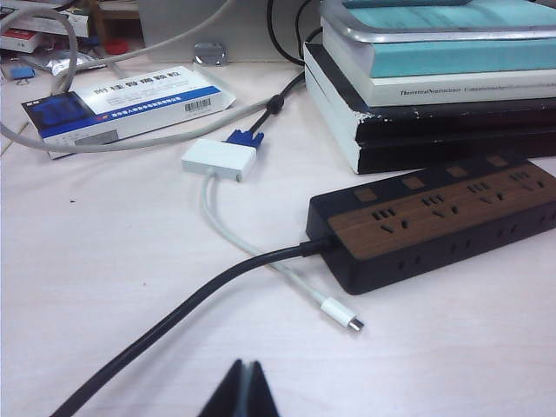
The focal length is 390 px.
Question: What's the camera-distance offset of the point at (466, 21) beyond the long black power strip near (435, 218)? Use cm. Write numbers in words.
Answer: fourteen centimetres

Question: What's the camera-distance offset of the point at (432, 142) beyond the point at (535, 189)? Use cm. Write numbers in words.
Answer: six centimetres

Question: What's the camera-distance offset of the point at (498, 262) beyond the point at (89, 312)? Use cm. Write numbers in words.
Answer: four centimetres

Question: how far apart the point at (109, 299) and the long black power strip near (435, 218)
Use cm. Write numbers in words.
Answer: twenty-two centimetres

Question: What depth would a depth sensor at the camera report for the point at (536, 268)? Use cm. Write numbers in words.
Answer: twenty-eight centimetres

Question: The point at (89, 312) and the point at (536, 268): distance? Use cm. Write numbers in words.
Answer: thirty centimetres

